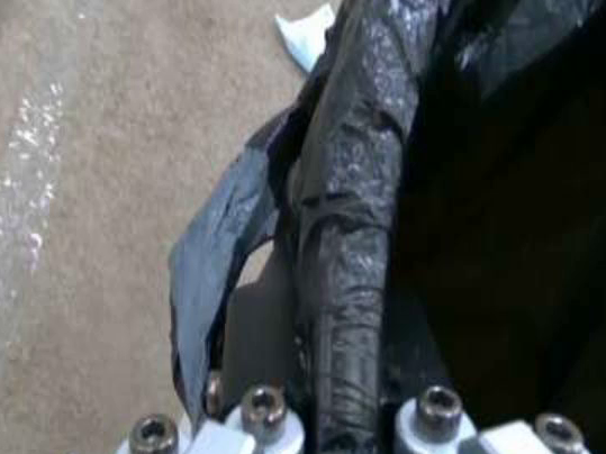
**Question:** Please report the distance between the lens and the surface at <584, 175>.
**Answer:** 19 cm

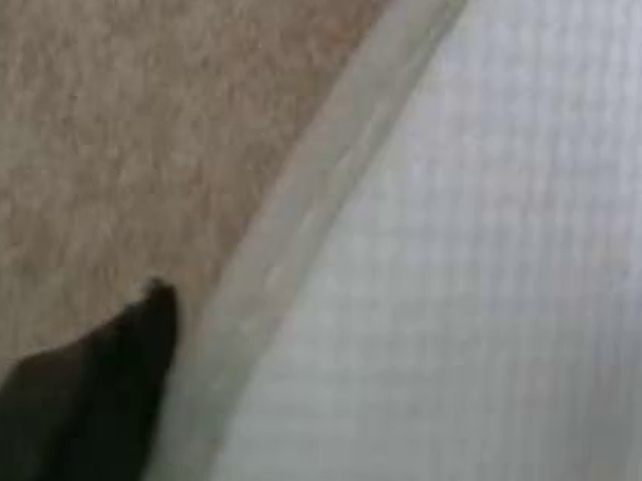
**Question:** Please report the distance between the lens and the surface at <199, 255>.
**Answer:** 19 cm

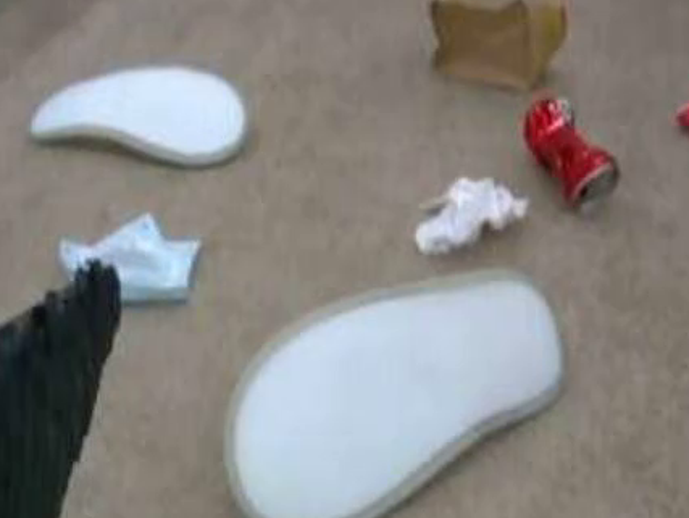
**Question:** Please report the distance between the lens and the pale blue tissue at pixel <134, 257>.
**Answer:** 72 cm

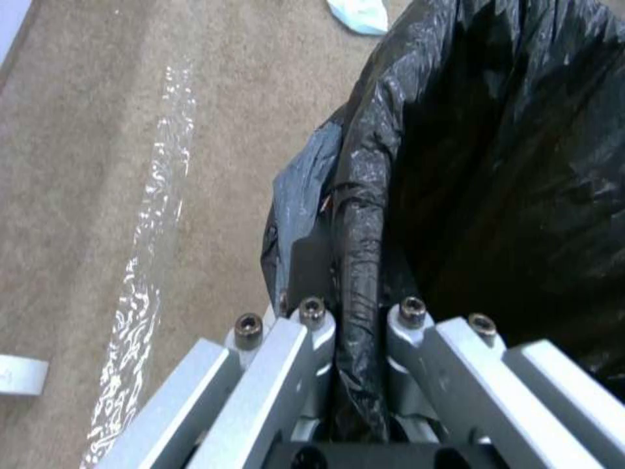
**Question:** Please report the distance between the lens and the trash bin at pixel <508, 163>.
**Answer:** 18 cm

